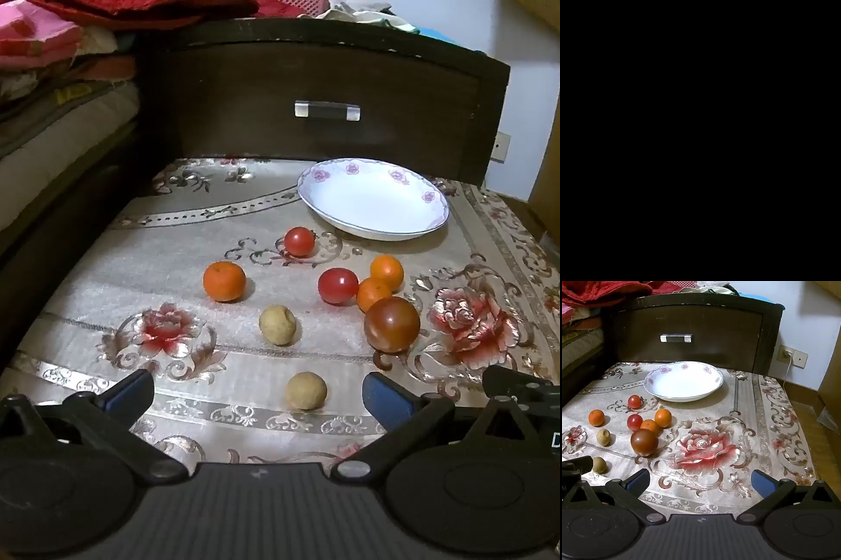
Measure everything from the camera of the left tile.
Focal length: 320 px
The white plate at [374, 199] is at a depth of 382 millimetres.
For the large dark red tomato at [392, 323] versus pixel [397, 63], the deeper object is pixel [397, 63].
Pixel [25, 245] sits 230 millimetres from the camera.
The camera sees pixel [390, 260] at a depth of 270 millimetres.
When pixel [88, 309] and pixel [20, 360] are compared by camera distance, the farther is pixel [88, 309].
